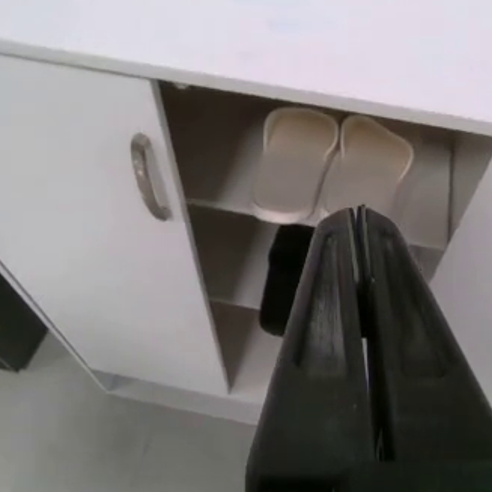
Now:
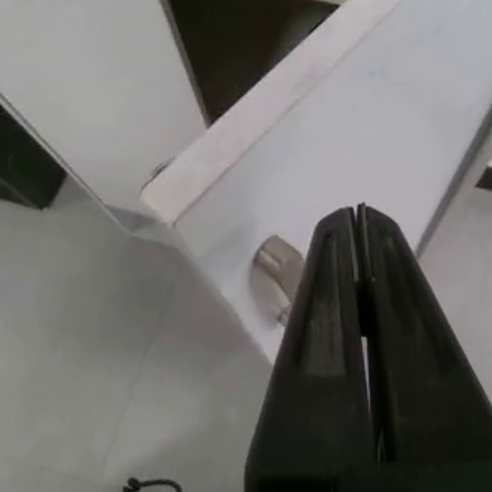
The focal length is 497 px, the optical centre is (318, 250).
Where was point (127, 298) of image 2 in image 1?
[104, 457]
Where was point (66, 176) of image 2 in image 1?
[46, 334]
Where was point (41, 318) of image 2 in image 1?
[13, 485]
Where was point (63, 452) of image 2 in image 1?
out of view
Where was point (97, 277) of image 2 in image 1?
[74, 437]
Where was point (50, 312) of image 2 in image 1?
[23, 478]
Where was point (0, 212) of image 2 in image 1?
out of view
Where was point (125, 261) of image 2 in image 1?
[103, 419]
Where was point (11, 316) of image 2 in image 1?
out of view
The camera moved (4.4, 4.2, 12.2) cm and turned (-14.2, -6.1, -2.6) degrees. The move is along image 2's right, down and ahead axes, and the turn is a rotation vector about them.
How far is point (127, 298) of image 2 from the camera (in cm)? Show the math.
Same point in image 1: (104, 457)
Lens distortion: small
With the camera's turn undone = (104, 457) rotated by (14.2, 6.1, 2.6) degrees = (170, 311)
Parallax in x = 170 - 127 = 43 px
Pixels from centre = 170 - 318 = -148 px
Depth = (focal length * move right - pixels from centre * move ahead) / parallax = (497 * 4.4 - (-148) * 12.2) / 43 = (2186.8 - (-1805.6)) / 43 = 3992.4 / 43 = 92.8 cm
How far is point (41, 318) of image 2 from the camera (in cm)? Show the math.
Same point in image 1: (13, 485)
Lens distortion: small
With the camera's turn undone = (13, 485) rotated by (14.2, 6.1, 2.6) degrees = (94, 328)
Parallax in x = 94 - 41 = 53 px
Pixels from centre = 94 - 318 = -224 px
Depth = (focal length * move right - pixels from centre * move ahead) / parallax = (497 * 4.4 - (-224) * 12.2) / 53 = (2186.8 - (-2732.8)) / 53 = 4919.6 / 53 = 92.8 cm
